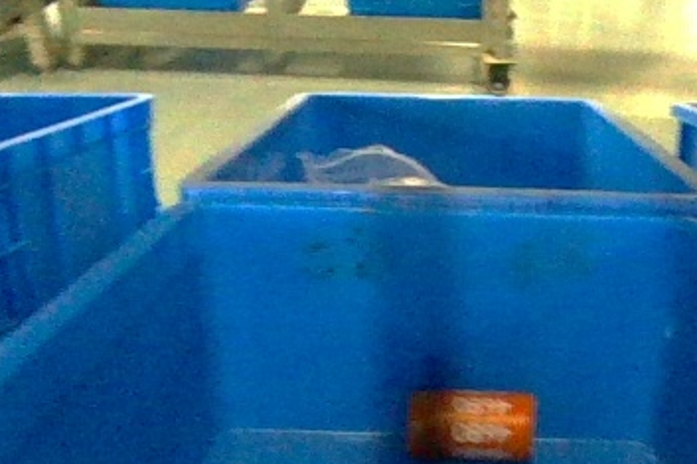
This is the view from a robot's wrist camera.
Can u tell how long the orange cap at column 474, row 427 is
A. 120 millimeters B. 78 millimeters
B
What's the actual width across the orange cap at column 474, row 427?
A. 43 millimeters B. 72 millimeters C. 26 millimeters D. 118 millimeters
A
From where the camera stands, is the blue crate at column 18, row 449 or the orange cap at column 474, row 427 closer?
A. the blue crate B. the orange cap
A
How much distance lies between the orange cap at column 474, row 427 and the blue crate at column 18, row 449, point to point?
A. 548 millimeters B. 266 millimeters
B
